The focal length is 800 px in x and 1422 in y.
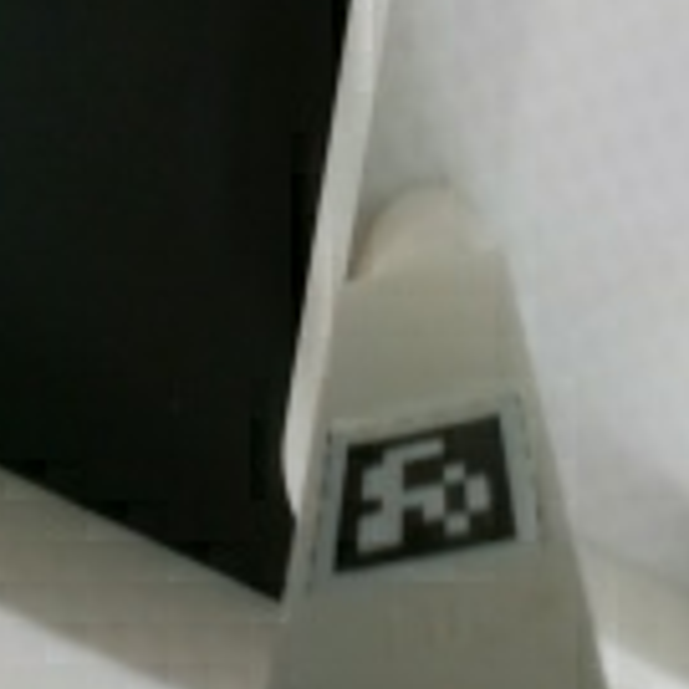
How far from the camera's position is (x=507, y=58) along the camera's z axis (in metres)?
0.172

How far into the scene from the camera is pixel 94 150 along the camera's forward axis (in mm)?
183

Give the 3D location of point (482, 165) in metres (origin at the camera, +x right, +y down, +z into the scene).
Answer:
(0.030, -0.022, 0.177)

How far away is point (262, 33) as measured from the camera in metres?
0.175

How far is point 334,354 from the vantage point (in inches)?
5.16

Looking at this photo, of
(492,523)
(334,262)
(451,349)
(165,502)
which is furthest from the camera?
(165,502)

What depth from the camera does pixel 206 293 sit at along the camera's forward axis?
0.614 feet

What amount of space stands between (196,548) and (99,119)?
6.2 cm

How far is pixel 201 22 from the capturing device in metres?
0.176

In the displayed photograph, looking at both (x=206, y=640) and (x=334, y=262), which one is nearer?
(x=334, y=262)

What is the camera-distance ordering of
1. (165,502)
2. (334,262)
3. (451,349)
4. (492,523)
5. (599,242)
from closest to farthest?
(492,523), (451,349), (334,262), (599,242), (165,502)

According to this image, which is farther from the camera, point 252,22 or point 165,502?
point 165,502

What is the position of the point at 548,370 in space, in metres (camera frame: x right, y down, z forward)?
(0.047, 0.003, 0.184)

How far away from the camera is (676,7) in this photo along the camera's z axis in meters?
0.167

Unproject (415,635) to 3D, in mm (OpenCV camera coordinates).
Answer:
(7, 17, 83)

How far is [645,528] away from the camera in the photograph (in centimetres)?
18.9

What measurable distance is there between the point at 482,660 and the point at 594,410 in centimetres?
11.5

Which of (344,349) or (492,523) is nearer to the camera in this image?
(492,523)

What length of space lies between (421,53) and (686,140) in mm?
58

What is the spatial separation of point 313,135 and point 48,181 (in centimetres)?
6.0

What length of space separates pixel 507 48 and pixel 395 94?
0.081 feet

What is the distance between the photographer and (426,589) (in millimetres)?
88

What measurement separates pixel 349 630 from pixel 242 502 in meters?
0.114
